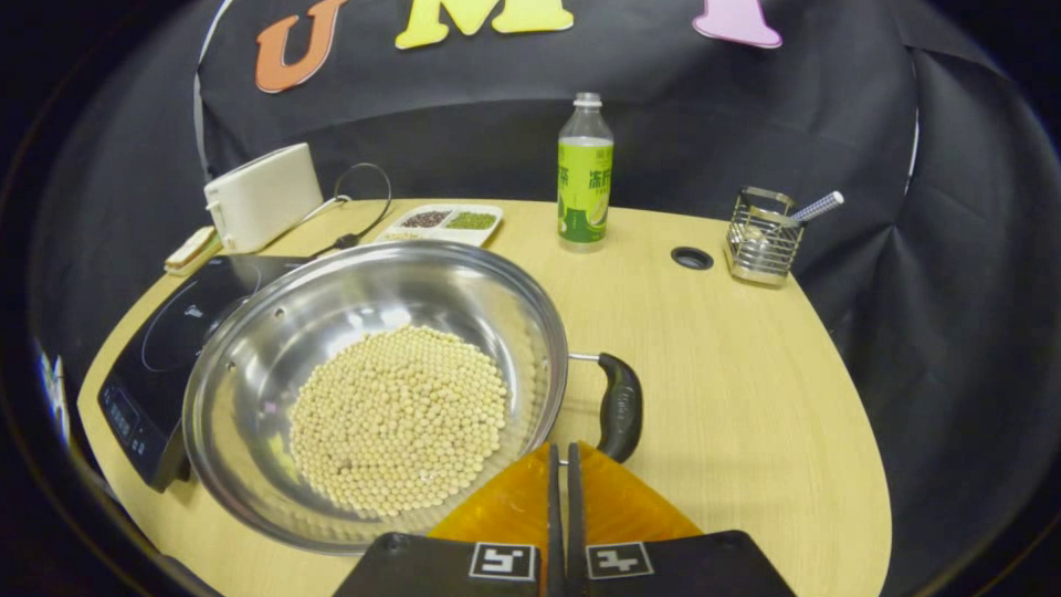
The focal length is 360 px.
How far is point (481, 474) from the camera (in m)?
0.189
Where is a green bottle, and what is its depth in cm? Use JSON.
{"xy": [586, 139], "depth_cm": 33.9}
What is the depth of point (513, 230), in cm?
48.4
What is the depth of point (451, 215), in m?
0.492
